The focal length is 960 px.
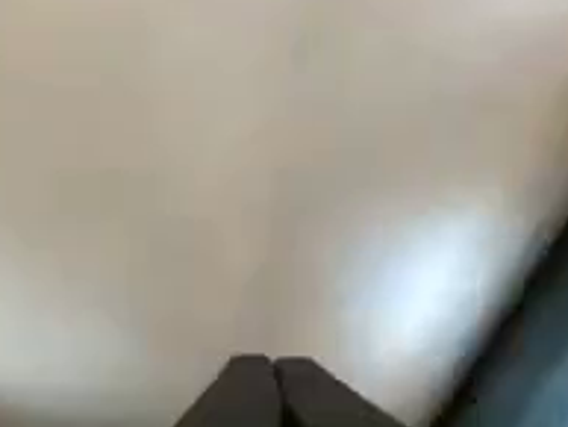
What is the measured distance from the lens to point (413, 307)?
0.142 metres

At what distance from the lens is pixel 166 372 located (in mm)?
133

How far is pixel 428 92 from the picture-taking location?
4.93 inches

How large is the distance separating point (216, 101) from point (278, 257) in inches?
1.01

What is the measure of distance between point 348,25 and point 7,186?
1.78 inches

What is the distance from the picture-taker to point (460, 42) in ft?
0.404

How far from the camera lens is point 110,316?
12.5 cm

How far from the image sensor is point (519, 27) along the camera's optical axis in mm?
125

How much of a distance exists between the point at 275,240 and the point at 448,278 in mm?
29

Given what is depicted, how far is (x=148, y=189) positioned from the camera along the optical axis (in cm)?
11.8

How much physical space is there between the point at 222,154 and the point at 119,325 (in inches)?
1.08

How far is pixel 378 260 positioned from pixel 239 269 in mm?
20

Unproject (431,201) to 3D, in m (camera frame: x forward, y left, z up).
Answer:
(0.134, -0.019, 0.002)

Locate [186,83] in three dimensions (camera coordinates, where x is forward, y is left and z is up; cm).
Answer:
(11.3, 1.2, 1.5)

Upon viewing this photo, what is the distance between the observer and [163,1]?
0.107 meters

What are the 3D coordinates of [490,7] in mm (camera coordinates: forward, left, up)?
(122, -25, 25)

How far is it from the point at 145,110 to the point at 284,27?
1.9 centimetres

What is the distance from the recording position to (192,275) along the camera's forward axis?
127 mm
